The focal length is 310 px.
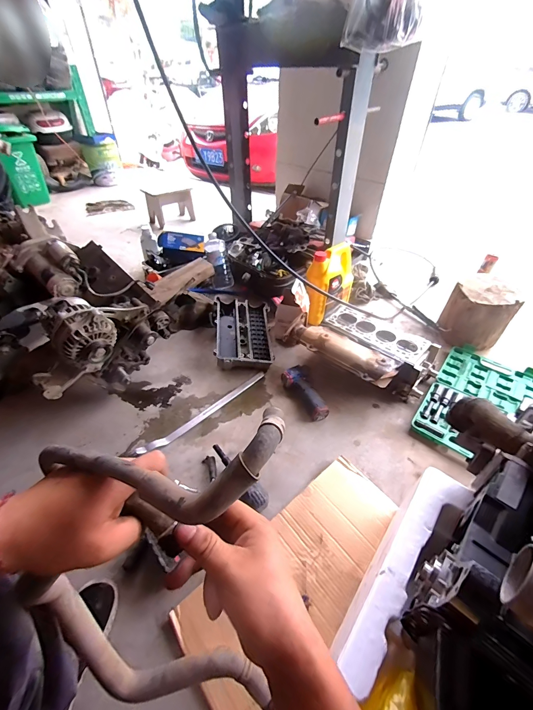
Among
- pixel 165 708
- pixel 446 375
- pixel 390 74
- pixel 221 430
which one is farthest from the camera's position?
pixel 390 74

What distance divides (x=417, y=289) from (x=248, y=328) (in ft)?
2.857

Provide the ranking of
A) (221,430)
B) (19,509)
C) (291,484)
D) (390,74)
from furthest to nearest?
(390,74) → (221,430) → (291,484) → (19,509)

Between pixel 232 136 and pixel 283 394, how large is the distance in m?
1.246

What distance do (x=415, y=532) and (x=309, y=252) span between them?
1162 mm

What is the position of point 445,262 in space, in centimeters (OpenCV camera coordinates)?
(92.0, -47.5, 158.1)

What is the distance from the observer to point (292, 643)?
23.3 centimetres

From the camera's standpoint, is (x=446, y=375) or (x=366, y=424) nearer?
(x=366, y=424)

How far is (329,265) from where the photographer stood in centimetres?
113.0

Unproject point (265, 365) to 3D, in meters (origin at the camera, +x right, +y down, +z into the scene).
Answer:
(-0.002, 0.036, 1.084)

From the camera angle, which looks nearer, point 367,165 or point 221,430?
point 221,430

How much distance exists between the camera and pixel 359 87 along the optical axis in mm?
1025

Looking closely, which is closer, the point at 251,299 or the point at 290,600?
the point at 290,600

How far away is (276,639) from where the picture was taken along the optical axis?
234 millimetres

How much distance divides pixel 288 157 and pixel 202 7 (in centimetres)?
70.4

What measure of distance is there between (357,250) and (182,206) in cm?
125.5

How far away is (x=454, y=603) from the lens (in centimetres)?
34.3

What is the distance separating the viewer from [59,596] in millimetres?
408

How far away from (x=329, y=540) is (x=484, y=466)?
0.361 meters

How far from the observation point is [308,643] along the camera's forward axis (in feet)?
0.771

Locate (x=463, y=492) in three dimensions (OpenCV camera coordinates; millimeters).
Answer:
(385, 269, 601)

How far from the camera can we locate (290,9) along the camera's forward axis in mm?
1083

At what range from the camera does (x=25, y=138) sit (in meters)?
2.000
